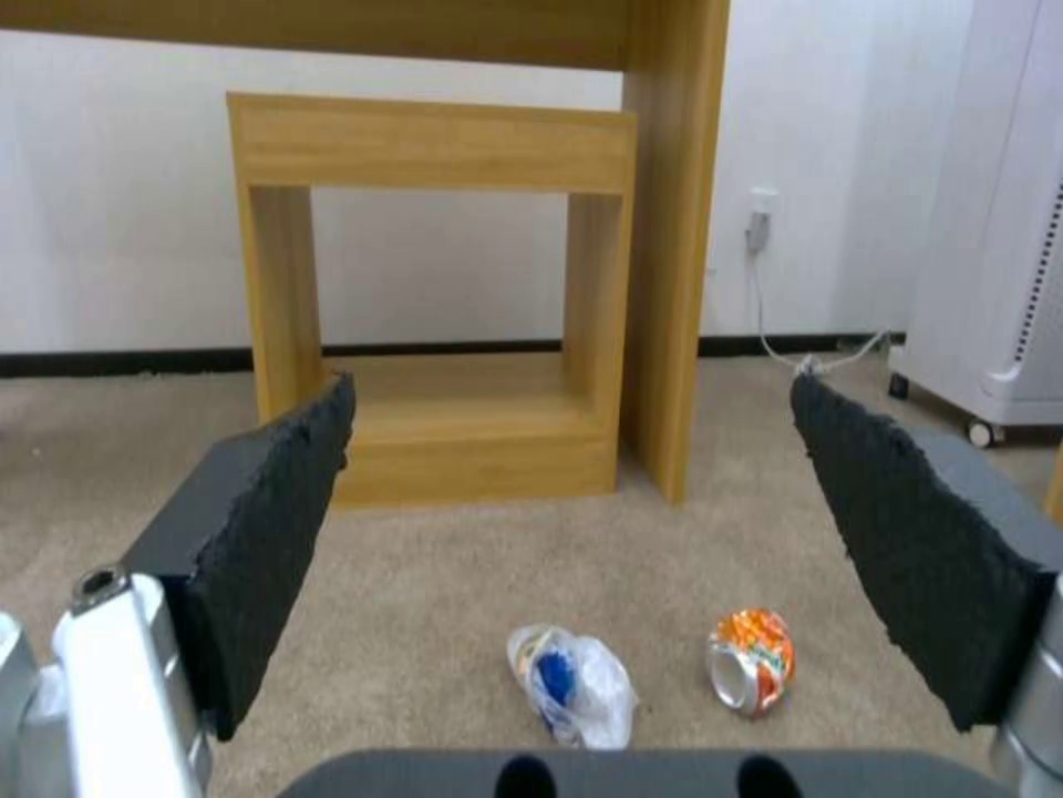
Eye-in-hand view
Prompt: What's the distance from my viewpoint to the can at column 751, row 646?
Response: Approx. 22.5in.

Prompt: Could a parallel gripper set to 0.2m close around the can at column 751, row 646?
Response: Yes.

